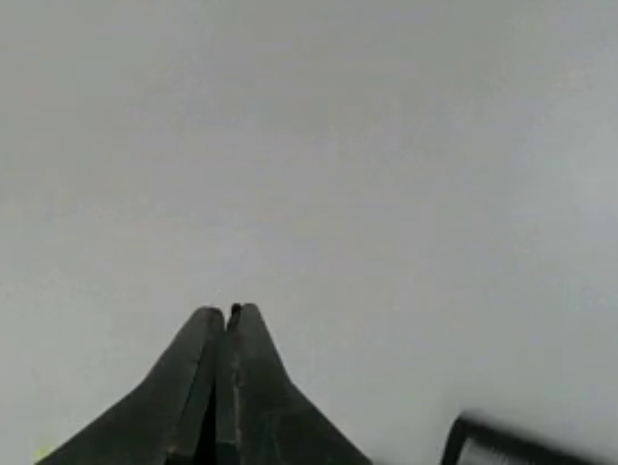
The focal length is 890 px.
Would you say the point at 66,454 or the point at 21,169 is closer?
the point at 66,454

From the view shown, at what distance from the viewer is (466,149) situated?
31.5 centimetres

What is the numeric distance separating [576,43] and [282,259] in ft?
0.43

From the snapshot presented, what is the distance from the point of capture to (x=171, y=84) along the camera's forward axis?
37.5cm

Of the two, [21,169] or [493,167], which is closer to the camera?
[493,167]

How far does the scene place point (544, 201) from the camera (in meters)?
0.30

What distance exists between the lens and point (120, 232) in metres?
0.38

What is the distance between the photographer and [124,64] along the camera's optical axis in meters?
0.39

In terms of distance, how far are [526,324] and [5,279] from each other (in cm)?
23.6

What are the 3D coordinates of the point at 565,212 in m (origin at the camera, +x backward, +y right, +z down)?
(-0.298, 0.084, -0.007)

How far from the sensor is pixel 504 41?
314 mm

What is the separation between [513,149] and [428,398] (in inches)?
3.56

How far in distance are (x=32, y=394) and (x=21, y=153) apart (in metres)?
0.11

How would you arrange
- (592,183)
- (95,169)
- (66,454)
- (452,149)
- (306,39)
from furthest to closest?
(95,169) → (306,39) → (452,149) → (592,183) → (66,454)

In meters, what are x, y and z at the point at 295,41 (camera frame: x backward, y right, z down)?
(-0.351, -0.006, -0.076)

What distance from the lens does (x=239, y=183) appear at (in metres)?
0.35

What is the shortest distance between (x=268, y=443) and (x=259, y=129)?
0.899 feet

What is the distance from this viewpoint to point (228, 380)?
107mm

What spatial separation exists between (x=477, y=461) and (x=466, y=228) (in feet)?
0.26

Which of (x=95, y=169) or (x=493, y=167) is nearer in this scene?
(x=493, y=167)

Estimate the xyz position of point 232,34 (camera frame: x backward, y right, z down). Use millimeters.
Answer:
(-365, -32, -82)

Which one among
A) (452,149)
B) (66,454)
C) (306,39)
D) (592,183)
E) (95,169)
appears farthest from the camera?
(95,169)

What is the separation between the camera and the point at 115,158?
38.4cm
